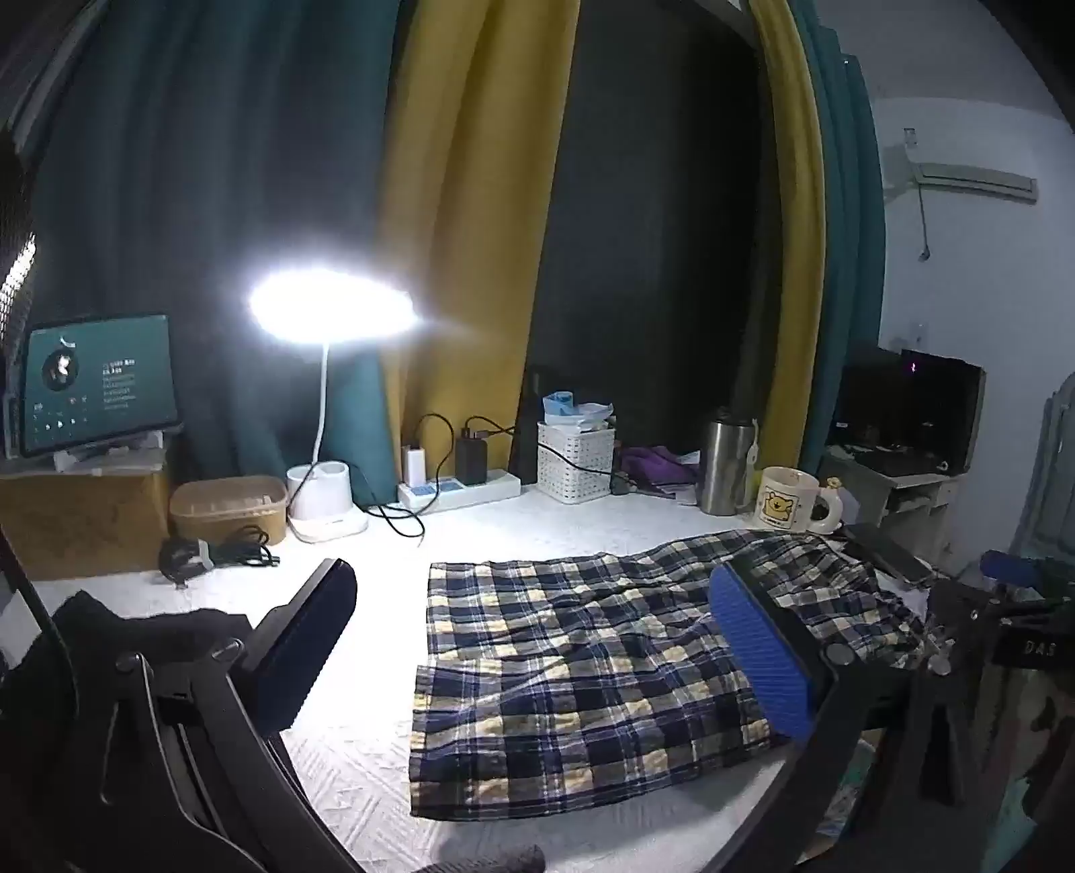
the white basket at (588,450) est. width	11.9 cm
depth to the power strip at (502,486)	65.1 cm
